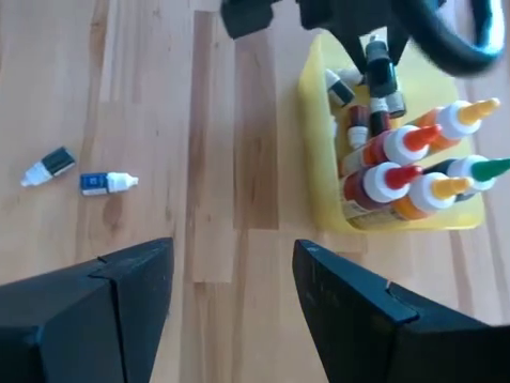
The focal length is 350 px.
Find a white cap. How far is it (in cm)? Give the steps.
Location: (383, 194)
Endpoints: (377, 166), (392, 201)
Apparent span = sqrt((392 - 377)^2 + (201 - 166)^2) = 38 px
Real span ≈ 2.6 cm
Depth = focal length * real span / apparent span = 350 * 2.6 / 38 = 23.9 cm
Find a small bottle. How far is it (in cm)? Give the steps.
Location: (57, 162)
Endpoints: (22, 186), (70, 154)
Apparent span = sqrt((70 - 22)^2 + (186 - 154)^2) = 58 px
Real span ≈ 4.9 cm
Depth = focal length * real span / apparent span = 350 * 4.9 / 58 = 29.6 cm
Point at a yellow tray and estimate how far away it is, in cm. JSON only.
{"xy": [428, 87], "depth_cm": 34.4}
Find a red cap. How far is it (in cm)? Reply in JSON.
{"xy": [399, 177], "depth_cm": 23.1}
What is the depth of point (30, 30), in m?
0.337
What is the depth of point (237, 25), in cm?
22.6
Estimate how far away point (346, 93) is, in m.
0.344
